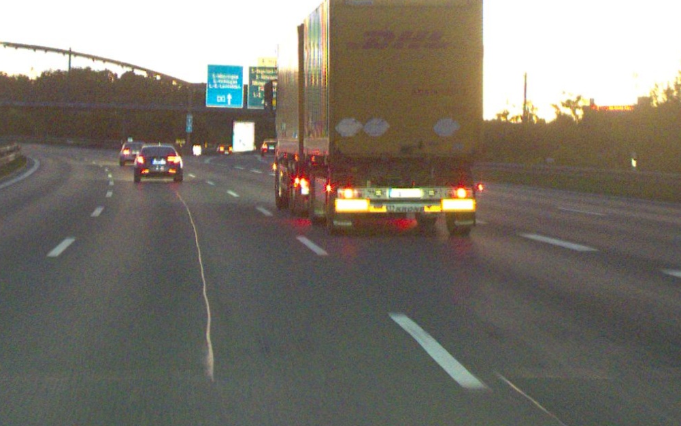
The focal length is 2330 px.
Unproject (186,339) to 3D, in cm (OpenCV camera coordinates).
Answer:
(-119, 98, 1799)

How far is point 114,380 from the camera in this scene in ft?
49.5

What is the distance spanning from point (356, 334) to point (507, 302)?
4040mm

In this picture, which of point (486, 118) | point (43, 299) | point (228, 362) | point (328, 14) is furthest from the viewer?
point (328, 14)

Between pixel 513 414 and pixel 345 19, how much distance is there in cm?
2657

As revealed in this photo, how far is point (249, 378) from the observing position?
596 inches

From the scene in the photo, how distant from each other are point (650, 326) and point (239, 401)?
19.4 feet

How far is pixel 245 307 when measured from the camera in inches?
846

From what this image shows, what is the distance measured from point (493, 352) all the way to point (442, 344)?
70 centimetres

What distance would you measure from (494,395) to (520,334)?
4280 millimetres

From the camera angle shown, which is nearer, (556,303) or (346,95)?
(556,303)

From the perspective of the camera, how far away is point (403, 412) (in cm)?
1314

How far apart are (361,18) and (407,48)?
88 cm

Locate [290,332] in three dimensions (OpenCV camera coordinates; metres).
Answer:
(-0.40, 0.95, 18.67)

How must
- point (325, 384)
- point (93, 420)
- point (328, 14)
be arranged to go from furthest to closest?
point (328, 14), point (325, 384), point (93, 420)

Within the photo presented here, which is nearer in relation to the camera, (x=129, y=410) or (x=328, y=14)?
(x=129, y=410)

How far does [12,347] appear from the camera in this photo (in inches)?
685

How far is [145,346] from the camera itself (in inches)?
691

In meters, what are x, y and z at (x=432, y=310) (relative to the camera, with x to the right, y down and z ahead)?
(0.81, 0.86, 20.83)

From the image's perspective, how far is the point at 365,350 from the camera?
671 inches

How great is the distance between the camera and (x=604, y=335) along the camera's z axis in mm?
18244

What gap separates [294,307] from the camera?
848 inches

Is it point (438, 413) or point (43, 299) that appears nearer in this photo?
point (438, 413)
